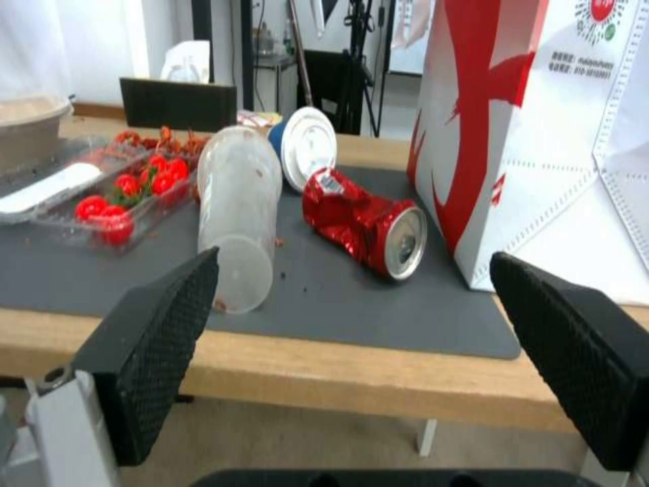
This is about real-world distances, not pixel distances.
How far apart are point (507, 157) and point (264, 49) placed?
182.9 centimetres

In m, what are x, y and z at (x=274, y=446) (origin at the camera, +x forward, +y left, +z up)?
(1.047, 0.166, -0.483)

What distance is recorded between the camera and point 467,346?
0.256 metres

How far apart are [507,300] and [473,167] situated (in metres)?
0.231

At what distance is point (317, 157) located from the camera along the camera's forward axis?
0.479m

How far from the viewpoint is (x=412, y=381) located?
226mm

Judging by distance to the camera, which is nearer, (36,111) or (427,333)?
(427,333)

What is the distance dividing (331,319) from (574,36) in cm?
24.7

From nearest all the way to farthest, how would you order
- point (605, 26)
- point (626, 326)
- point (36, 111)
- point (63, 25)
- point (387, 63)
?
point (626, 326), point (605, 26), point (36, 111), point (63, 25), point (387, 63)

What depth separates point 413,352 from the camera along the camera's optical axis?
0.813 ft

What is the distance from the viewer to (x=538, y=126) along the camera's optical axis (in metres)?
0.266

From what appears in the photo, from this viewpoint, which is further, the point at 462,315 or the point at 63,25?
the point at 63,25

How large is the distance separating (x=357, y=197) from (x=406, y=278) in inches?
3.13

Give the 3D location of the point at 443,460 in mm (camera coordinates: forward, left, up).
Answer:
(1038, -370, -515)

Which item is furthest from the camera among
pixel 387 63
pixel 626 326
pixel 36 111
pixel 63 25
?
pixel 387 63

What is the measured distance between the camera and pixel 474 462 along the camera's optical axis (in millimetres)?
1043

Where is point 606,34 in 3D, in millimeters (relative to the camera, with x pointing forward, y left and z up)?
(245, -210, 118)

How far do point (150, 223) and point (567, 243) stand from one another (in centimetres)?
42.8

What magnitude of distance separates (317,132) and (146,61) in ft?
1.935

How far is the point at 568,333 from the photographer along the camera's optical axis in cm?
8.5

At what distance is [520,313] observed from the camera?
0.106m

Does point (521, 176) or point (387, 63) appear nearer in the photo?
point (521, 176)

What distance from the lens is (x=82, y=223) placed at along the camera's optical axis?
0.321m
